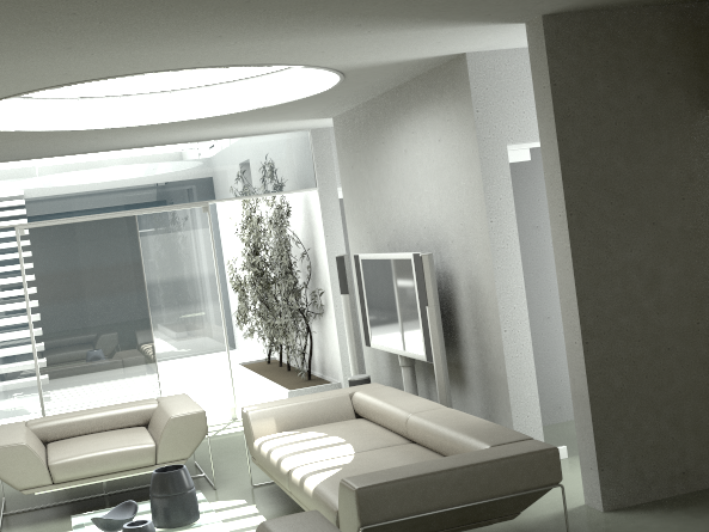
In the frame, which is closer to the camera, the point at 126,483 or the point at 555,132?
the point at 555,132

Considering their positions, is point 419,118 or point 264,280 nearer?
point 419,118

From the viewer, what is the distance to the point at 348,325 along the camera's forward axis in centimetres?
915

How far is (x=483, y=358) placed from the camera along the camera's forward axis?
278 inches

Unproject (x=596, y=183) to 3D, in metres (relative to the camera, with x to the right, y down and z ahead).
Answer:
(1.31, -0.45, 5.75)

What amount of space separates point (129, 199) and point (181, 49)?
4905mm

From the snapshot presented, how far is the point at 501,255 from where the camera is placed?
6.73 metres

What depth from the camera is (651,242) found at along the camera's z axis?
5.85 meters

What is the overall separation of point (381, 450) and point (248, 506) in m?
1.27

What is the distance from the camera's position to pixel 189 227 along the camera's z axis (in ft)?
33.1

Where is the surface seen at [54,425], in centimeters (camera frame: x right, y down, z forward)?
(-222, 118, 784)

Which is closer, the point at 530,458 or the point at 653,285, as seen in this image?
the point at 530,458

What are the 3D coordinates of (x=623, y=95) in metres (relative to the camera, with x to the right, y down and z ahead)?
(1.47, -0.93, 5.80)

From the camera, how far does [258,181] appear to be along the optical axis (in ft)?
33.9

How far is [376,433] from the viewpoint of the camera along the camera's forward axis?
655cm

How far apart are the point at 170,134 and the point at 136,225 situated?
1.14 m

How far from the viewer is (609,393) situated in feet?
18.9

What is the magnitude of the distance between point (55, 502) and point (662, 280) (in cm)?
459

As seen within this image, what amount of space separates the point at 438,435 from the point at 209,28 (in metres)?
2.46

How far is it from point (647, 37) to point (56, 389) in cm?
632

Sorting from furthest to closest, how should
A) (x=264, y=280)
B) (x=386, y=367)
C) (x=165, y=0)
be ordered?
(x=264, y=280) > (x=386, y=367) > (x=165, y=0)

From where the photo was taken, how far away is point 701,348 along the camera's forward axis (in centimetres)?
594

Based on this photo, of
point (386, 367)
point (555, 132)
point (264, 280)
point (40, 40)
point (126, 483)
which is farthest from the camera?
point (264, 280)
